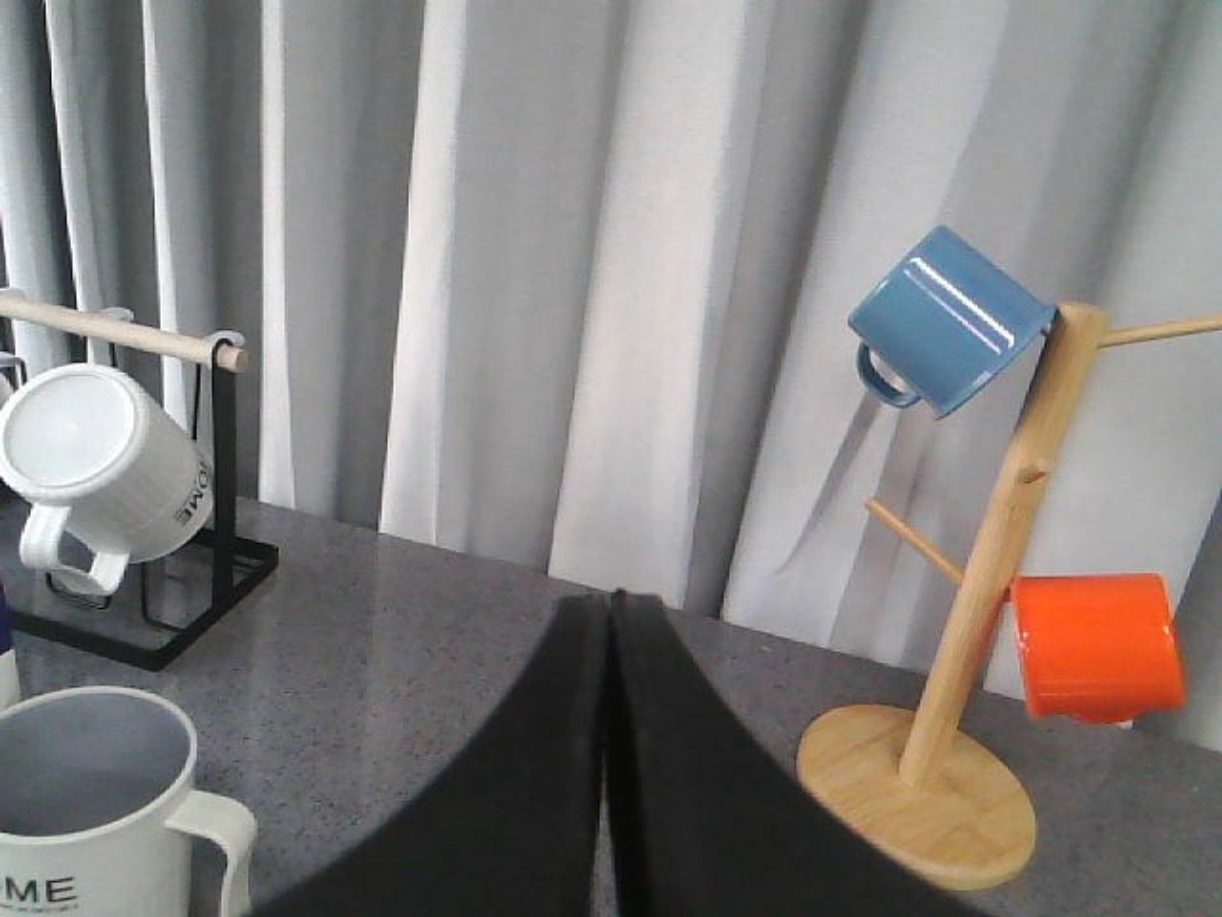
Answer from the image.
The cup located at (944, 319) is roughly 6.6 centimetres across.
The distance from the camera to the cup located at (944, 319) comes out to 42.8 centimetres.
